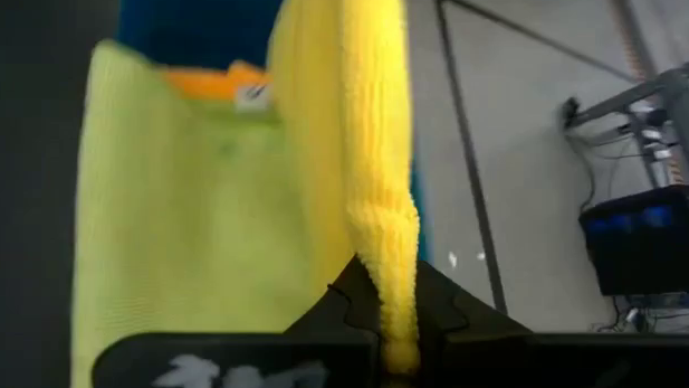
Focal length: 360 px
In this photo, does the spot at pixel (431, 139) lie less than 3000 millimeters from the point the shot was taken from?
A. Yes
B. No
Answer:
A.
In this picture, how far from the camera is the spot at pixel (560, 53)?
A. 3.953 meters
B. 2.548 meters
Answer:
B.
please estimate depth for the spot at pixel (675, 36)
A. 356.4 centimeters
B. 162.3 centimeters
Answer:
A.
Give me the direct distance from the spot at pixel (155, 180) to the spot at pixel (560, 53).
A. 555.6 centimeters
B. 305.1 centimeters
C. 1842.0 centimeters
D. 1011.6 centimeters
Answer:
B.
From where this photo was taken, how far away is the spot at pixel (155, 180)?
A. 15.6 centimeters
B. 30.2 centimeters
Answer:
A.
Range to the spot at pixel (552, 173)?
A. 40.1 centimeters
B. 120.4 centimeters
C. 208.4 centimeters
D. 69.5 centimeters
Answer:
C.
